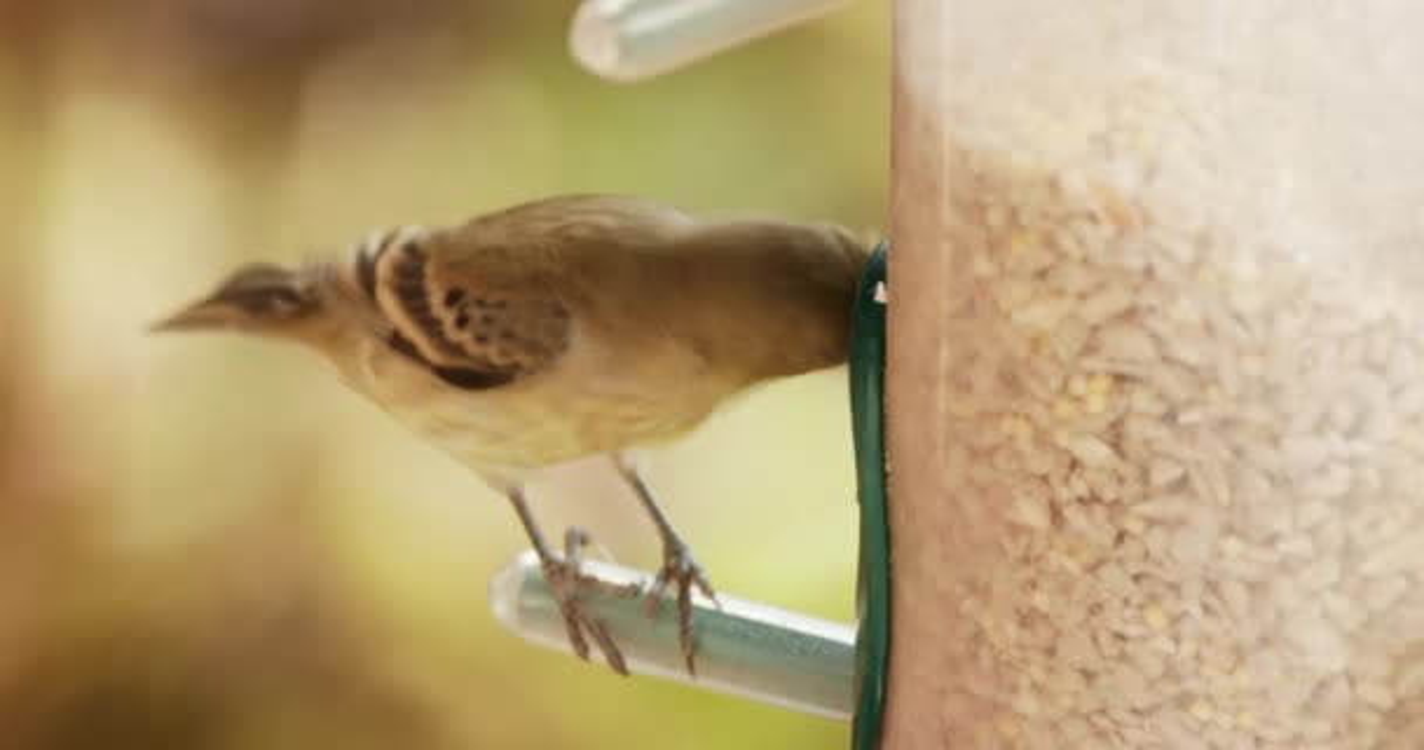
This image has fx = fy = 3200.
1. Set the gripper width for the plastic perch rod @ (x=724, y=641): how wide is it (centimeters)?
~1.5 cm
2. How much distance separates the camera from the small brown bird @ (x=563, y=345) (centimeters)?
~56.5 cm
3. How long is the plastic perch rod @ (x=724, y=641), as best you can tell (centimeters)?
~6.0 cm
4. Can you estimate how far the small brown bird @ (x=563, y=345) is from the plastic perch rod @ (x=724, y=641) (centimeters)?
~7.2 cm
